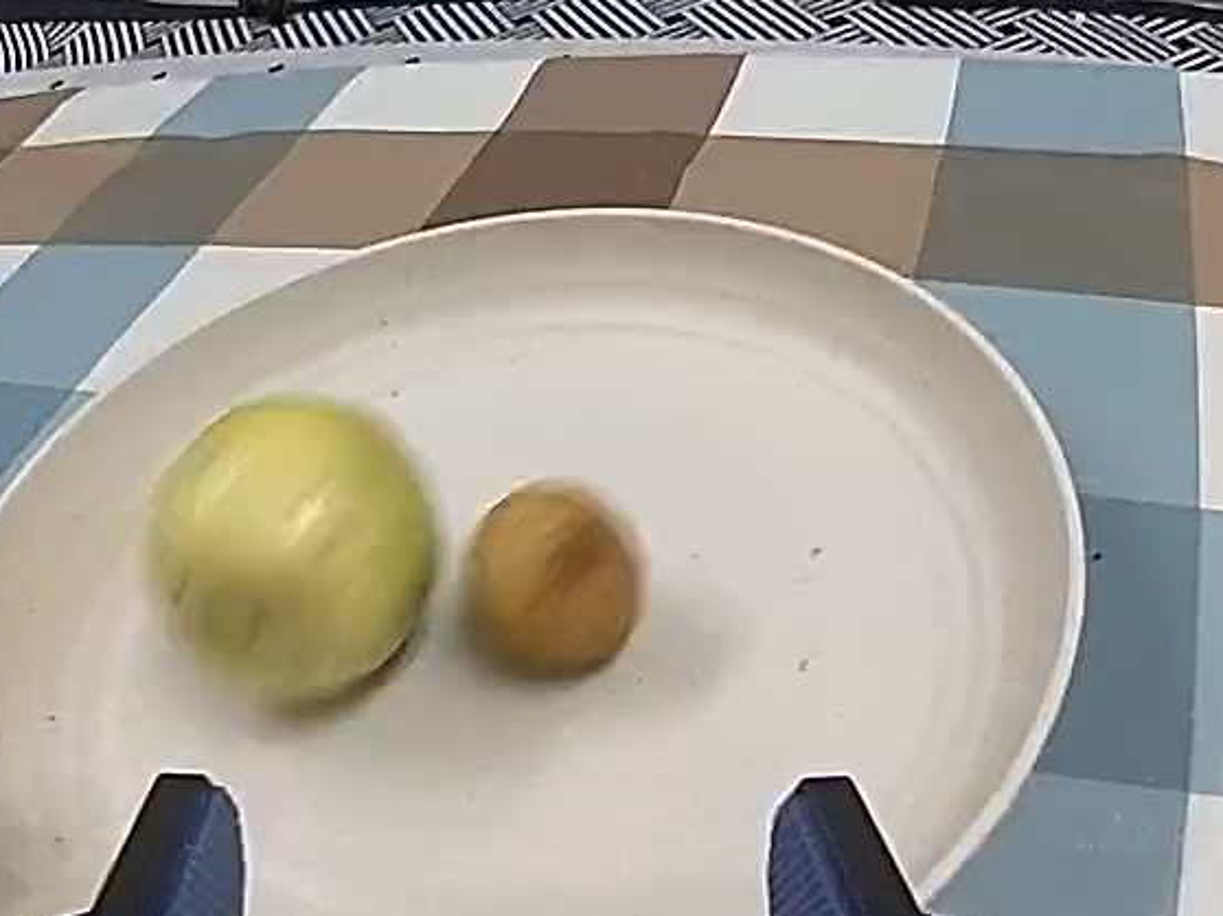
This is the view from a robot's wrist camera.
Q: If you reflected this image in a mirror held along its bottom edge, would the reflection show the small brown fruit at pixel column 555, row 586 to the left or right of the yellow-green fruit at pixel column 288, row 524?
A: right
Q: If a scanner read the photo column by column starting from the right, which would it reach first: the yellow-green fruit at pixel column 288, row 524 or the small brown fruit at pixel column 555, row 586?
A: the small brown fruit
